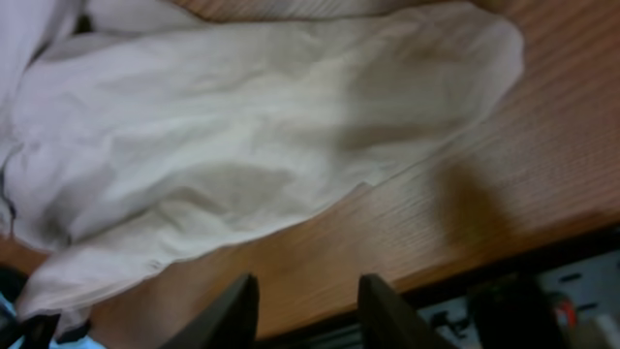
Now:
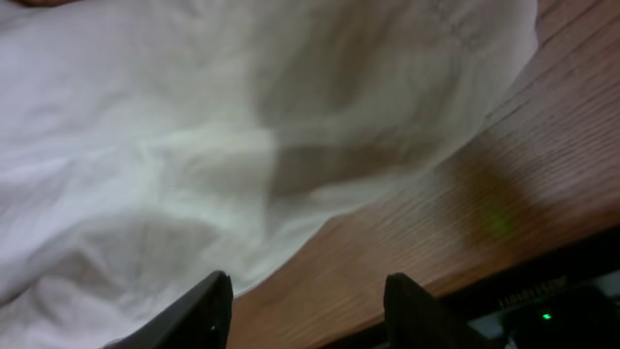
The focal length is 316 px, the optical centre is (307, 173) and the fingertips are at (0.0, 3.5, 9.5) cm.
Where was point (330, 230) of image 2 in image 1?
[351, 211]
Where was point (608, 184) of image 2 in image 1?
[553, 208]
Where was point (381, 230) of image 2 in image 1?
[388, 218]
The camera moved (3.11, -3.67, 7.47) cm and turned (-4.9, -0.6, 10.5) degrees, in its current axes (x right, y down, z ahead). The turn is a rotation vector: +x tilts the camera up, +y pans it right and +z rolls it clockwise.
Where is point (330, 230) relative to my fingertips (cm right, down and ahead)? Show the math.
In image 1: (351, 211)
Lens distortion: small
Corrected for the turn = (351, 211) rotated by (4.9, 0.6, -10.5) degrees = (358, 175)
Shift in y = 175 - 230 = -55 px
Pixels from centre = 175 - 173 = 2 px
Depth = (focal length · move down - pixels from centre · move ahead) / shift = (316 · (-3.67) - 2 · 7.47) / (-55) = (-1159.72 - 14.94) / (-55) = -1174.66 / (-55) = 21.4 cm
Right of the camera = (x - centre x) · depth / focal length = (330 - 307) · 21.4 / 316 = 1.6 cm
Down from the camera = (y - centre y) · depth / focal length = (230 - 173) · 21.4 / 316 = 3.9 cm
From the fingertips = (right, down, depth) - fingertips = (1.6, 3.9, 21.4) - (0.0, 3.5, 9.5) = (1.6, 0.4, 11.9) cm
Between the fingers? no
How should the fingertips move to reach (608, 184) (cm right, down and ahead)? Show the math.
In image 1: (553, 208)
Lens distortion: small
Corrected for the turn = (553, 208) rotated by (4.9, 0.6, -10.5) degrees = (558, 135)
Shift in x = 558 - 608 = -50 px
Pixels from centre = 558 - 307 = 251 px
Depth = (focal length · move right - pixels from centre · move ahead) / shift = (316 · 3.11 - 251 · 7.47) / (-50) = (982.76 - 1874.97) / (-50) = -892.21 / (-50) = 17.8 cm
Right of the camera ≈ 17.2 cm
Down from the camera ≈ 0.6 cm
From the fingertips = (right, down, depth) - fingertips = (17.2, 0.6, 17.8) - (0.0, 3.5, 9.5) = (17.2, -2.9, 8.3) cm
Between the fingers? no
